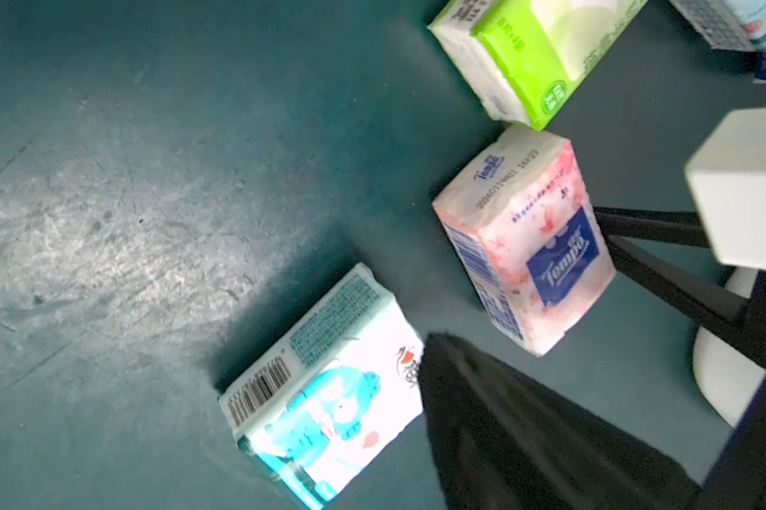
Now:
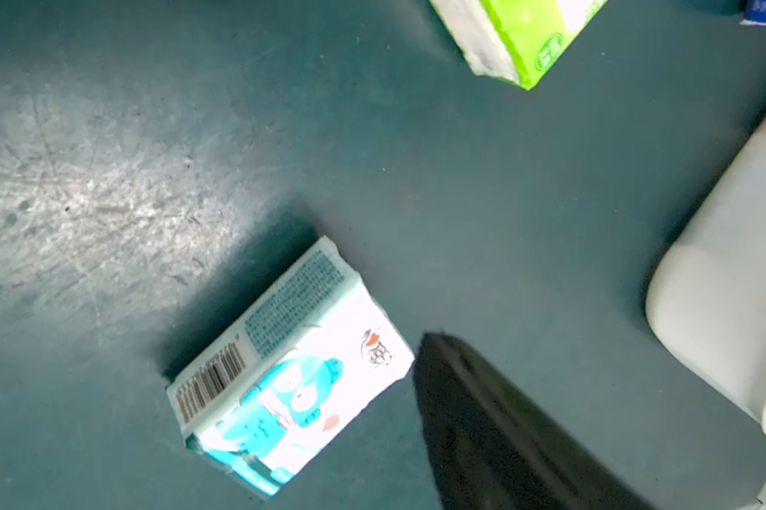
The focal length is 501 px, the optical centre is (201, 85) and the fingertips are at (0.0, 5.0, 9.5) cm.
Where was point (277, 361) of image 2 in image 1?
[320, 370]
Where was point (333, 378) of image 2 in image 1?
[372, 392]
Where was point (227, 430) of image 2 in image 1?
[276, 435]
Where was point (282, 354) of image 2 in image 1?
[325, 364]
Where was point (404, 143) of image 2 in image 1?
[431, 180]
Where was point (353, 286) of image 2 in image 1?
[388, 304]
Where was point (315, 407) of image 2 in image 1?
[356, 420]
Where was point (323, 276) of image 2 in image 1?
[360, 296]
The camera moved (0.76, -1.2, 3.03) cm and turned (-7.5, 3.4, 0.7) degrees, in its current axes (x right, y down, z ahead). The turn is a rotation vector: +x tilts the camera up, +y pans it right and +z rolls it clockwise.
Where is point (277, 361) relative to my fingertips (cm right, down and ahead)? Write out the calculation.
Match in image 1: (320, 370)
Lens distortion: small
Corrected for the turn = (320, 370) rotated by (7.5, -3.4, -0.7) degrees = (286, 285)
Shift in y = 285 − 361 = -76 px
Pixels from centre = 285 − 85 = 200 px
Depth = (focal length × move down − pixels from centre × move ahead) / shift = (501 × (-1.2) − 200 × 3.03) / (-76) = (-601.2 − 606) / (-76) = -1207.2 / (-76) = 15.9 cm
Right of the camera ≈ 2.4 cm
Down from the camera ≈ 8.2 cm
From the fingertips = (right, down, depth) − fingertips = (2.4, 8.2, 15.9) − (0.0, 5.0, 9.5) = (2.4, 3.2, 6.4) cm
If I closed now, would that point be between the fingertips? no
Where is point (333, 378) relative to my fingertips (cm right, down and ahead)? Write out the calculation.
Match in image 1: (372, 392)
Lens distortion: small
Corrected for the turn = (372, 392) rotated by (7.5, -3.4, -0.7) degrees = (332, 302)
Shift in y = 302 − 378 = -76 px
Pixels from centre = 302 − 85 = 217 px
Depth = (focal length × move down − pixels from centre × move ahead) / shift = (501 × (-1.2) − 217 × 3.03) / (-76) = (-601.2 − 657.51) / (-76) = -1258.71 / (-76) = 16.6 cm
Right of the camera ≈ 4.4 cm
Down from the camera ≈ 9.1 cm
From the fingertips = (right, down, depth) − fingertips = (4.4, 9.1, 16.6) − (0.0, 5.0, 9.5) = (4.4, 4.1, 7.1) cm
If I closed now, would that point be between the fingertips? no
